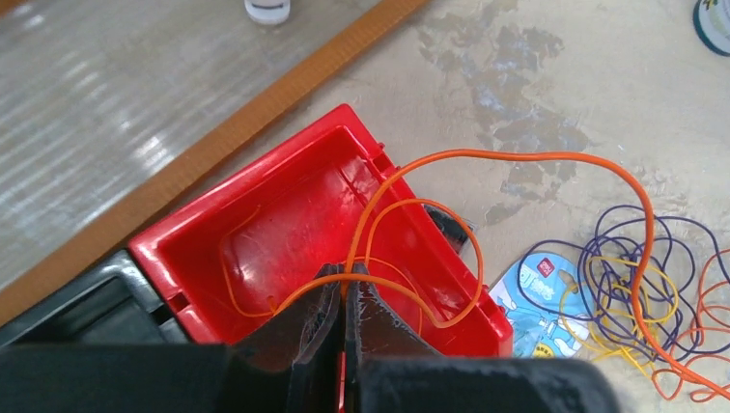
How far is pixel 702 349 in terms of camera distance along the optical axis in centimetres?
32.8

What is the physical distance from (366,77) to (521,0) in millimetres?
155

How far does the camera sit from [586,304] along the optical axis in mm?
297

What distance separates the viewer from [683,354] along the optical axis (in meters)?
0.324

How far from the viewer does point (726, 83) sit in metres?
0.369

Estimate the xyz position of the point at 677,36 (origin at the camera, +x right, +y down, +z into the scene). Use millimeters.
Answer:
(282, -154, 366)

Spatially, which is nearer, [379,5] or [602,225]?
[379,5]

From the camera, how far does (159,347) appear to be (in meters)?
0.034

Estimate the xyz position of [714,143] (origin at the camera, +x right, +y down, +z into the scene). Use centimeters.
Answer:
(30.7, -5.6, 35.8)

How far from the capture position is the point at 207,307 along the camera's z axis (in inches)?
7.53

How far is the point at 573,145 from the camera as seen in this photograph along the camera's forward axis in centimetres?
33.2

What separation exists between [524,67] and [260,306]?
0.896 feet

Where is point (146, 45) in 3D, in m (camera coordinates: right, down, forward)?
(-0.150, -0.110, 0.282)

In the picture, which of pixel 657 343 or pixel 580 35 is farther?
pixel 580 35

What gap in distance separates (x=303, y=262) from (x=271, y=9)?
0.167 meters

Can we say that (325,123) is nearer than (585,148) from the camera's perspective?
Yes

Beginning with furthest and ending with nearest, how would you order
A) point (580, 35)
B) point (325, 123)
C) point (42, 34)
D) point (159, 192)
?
1. point (580, 35)
2. point (42, 34)
3. point (159, 192)
4. point (325, 123)

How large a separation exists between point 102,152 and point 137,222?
62mm

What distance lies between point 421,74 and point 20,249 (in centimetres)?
29.1

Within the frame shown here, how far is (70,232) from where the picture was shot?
0.259 metres

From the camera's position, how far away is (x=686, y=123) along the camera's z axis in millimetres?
355

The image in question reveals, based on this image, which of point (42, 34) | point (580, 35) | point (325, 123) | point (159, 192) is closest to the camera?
point (325, 123)
